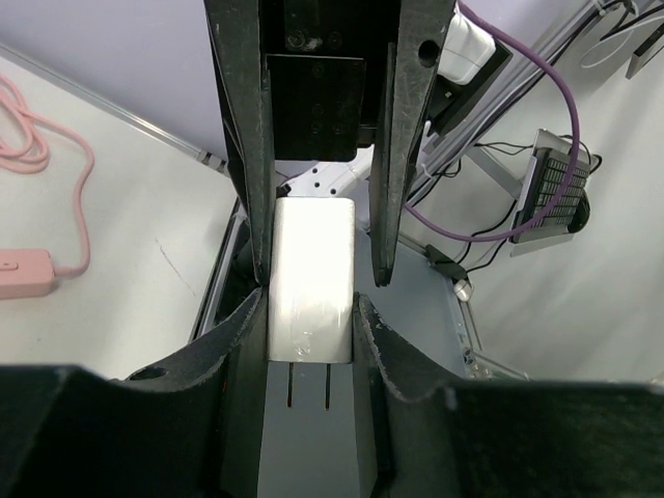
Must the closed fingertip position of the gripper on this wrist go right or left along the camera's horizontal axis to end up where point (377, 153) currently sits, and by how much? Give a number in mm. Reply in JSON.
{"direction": "right", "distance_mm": 24}

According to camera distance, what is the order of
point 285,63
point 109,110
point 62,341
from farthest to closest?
point 109,110, point 62,341, point 285,63

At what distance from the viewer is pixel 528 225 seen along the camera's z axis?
598 mm

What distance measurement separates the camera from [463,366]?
0.790 m

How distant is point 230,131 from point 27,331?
1.245 ft

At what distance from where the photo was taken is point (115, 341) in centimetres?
43.6

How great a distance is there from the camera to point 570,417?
0.119 ft

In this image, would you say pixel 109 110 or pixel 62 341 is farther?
pixel 109 110

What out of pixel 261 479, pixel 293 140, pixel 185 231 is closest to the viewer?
pixel 261 479

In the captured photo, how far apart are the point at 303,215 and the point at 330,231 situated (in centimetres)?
1.2

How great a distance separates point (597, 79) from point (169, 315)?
87.4 centimetres

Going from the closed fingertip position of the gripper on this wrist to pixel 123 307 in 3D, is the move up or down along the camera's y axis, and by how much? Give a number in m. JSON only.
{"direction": "down", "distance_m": 0.047}

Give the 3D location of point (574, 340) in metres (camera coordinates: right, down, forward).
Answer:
(0.839, 0.307, 1.386)

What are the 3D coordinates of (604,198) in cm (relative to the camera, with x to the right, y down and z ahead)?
(66.9, -13.0, 98.2)

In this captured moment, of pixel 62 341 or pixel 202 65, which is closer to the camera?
pixel 62 341

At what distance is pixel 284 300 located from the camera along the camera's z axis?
0.458 ft

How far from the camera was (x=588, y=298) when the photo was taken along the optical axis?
4.080 ft

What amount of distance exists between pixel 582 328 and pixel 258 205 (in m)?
1.506

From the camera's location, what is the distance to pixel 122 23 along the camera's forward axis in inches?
25.23

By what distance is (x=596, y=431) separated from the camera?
0.036 meters

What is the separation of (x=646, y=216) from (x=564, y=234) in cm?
33.0

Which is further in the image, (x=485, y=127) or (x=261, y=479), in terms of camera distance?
(x=485, y=127)

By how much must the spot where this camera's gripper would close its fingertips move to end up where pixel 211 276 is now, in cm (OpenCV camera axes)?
(-16.2, 1.7, 42.1)

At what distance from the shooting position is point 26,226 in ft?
1.501

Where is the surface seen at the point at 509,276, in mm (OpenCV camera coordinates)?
(522, 72, 1178)

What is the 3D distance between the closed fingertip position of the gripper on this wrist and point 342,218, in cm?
3.2

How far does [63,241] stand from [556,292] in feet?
4.140
